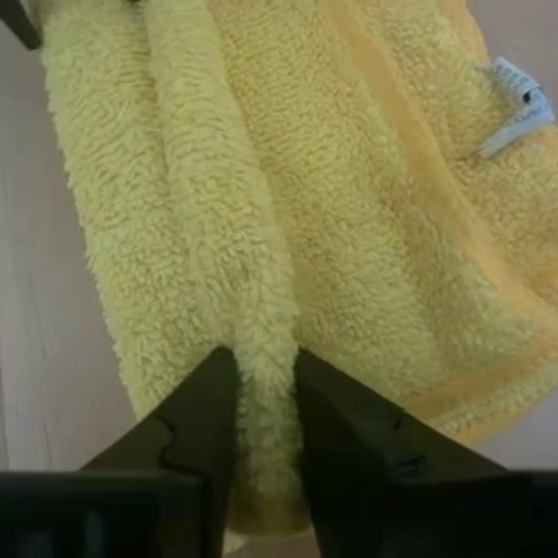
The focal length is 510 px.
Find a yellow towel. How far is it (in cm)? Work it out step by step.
Position in the image: (335, 233)
Endpoints: (99, 291), (553, 120)
Span in pixels = sqrt((553 - 99)^2 + (291 - 120)^2) = 485 px
True span: about 10.9 cm
Distance = focal length * true span / span in pixels = 510 * 10.9 / 485 = 11.5 cm
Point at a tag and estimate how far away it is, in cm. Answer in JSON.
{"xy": [532, 112], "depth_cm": 11.2}
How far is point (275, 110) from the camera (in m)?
0.127
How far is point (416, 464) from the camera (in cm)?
6.0
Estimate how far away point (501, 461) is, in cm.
9.9
